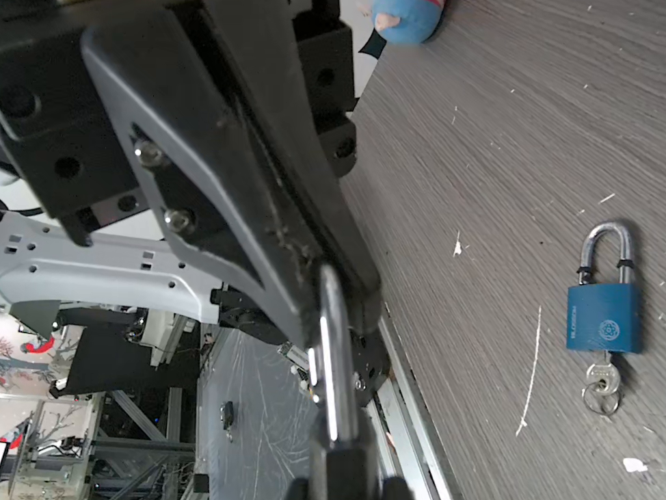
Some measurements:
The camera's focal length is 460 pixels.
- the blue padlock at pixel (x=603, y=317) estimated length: 0.073 metres.
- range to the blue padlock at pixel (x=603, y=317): 0.250 metres.
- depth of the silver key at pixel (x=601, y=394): 0.252 metres.
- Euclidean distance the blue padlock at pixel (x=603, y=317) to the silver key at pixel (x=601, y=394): 0.040 metres.
